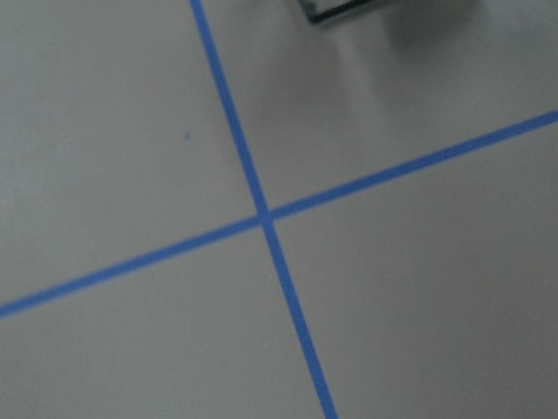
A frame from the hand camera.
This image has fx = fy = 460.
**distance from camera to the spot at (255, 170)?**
40.3 cm

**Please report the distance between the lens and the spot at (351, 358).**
38.6 cm

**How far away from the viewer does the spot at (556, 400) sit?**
37.7 cm

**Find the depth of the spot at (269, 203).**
40.0 cm

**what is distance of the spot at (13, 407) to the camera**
39.2 cm

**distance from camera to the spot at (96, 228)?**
40.3 cm

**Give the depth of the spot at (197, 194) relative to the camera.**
40.2 cm

